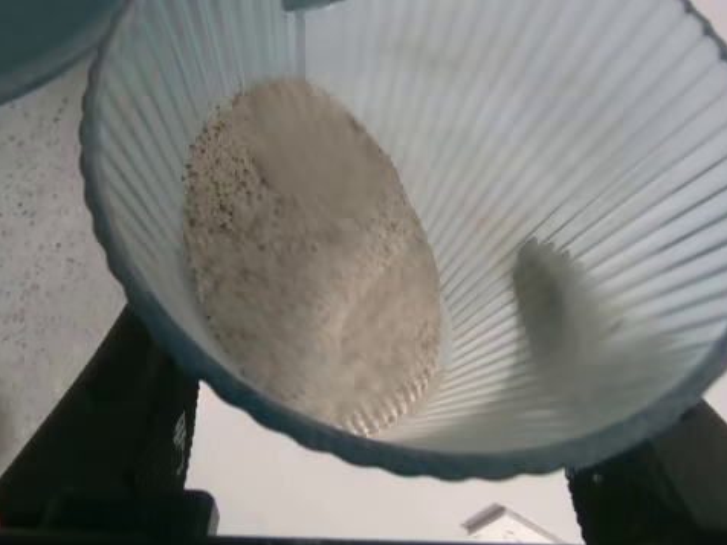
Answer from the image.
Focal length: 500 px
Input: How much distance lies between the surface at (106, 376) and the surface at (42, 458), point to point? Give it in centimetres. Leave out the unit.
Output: 1.5
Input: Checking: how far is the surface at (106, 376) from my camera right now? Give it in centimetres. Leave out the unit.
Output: 7.7
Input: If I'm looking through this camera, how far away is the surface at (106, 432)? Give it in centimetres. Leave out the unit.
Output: 7.0
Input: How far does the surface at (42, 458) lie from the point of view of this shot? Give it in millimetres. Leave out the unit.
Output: 66
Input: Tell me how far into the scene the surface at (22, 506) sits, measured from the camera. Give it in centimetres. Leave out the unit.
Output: 6.0
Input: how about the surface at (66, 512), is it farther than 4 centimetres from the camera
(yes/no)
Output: Yes.
